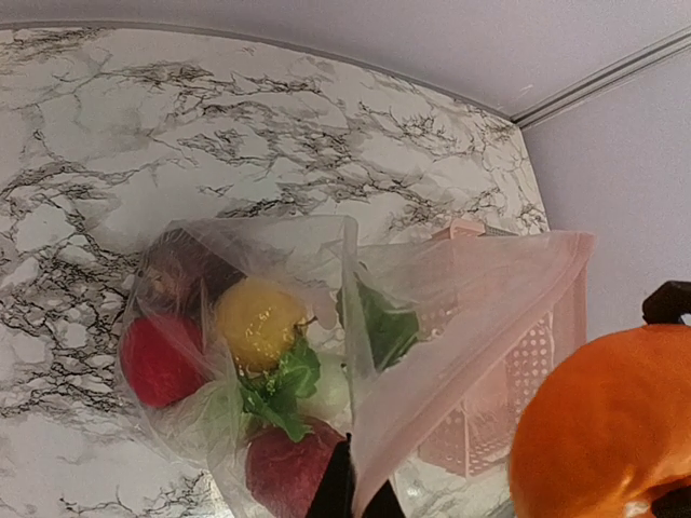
**Which is further off, the point at (80, 384) or the point at (282, 482)?**
The point at (80, 384).

**Which is further off, the point at (434, 444) or the point at (446, 114)?**
The point at (446, 114).

**Which is further off, the point at (493, 58) or the point at (457, 504)?**
The point at (493, 58).

